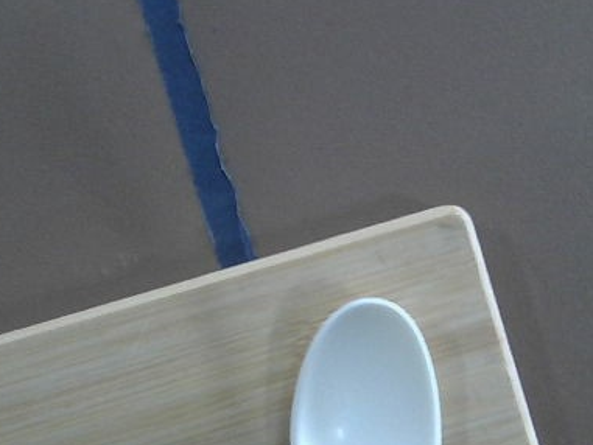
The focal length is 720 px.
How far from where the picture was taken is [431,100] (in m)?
0.189

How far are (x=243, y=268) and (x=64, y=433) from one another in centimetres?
5.5

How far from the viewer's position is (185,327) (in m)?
0.165

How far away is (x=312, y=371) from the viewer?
0.156 meters

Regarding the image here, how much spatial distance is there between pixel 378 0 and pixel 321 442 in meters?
0.112

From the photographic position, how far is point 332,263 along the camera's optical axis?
0.554 ft

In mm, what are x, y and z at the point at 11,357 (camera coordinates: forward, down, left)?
(162, 31, 65)

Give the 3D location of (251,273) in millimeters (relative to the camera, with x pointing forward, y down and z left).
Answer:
(167, 12, 10)

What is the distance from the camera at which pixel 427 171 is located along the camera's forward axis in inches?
7.41

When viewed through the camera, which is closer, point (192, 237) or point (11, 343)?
point (11, 343)

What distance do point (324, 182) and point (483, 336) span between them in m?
0.054

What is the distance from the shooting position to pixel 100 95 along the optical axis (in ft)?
0.602

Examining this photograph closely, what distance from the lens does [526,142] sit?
0.625 feet

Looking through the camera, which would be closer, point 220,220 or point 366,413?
point 366,413

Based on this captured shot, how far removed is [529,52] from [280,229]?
8.0 cm

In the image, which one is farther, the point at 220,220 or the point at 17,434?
the point at 220,220

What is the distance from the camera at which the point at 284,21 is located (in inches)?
7.40

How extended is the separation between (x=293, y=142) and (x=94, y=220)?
54mm

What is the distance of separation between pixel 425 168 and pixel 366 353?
0.056 meters

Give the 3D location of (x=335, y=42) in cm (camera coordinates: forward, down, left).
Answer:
(18.9, -4.6, -1.0)

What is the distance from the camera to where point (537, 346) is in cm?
18.7
